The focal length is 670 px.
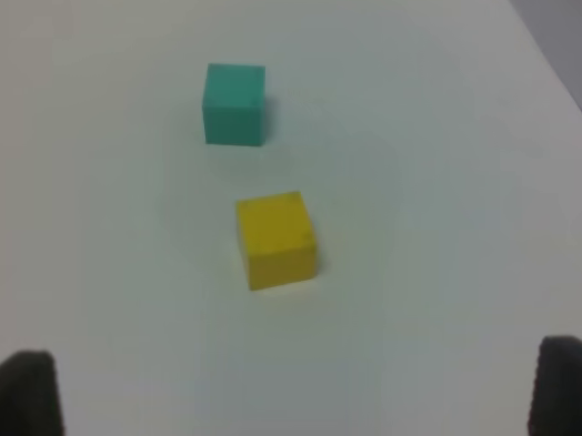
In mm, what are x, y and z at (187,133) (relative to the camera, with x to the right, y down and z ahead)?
(-78, -63, 502)

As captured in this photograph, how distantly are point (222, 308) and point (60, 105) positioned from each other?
0.221 meters

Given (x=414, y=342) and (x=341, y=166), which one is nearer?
(x=414, y=342)

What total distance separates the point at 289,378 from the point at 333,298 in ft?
0.196

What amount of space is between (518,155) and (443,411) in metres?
0.213

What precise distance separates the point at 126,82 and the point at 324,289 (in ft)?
0.796

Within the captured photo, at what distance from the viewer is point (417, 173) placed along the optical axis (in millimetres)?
487

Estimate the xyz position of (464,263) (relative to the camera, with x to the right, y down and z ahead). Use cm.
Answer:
(11.1, 2.9, 43.8)

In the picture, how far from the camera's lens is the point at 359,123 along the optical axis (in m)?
0.517

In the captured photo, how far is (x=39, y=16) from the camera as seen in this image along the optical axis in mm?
580

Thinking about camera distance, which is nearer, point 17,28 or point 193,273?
point 193,273

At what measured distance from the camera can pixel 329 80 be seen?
547 millimetres

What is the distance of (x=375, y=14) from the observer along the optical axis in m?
0.606

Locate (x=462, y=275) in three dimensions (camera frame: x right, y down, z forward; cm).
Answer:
(10.8, 3.6, 43.2)

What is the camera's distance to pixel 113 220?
448 mm

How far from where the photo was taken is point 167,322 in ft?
1.319

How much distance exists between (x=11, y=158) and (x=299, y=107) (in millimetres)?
215

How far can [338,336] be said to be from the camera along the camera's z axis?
0.400 m

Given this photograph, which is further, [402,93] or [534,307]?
[402,93]

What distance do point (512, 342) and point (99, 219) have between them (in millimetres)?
271

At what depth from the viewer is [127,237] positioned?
1.443ft
